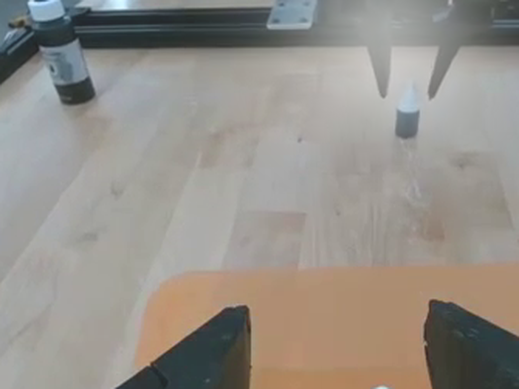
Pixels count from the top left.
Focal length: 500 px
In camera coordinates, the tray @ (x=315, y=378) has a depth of 25.7 centimeters.
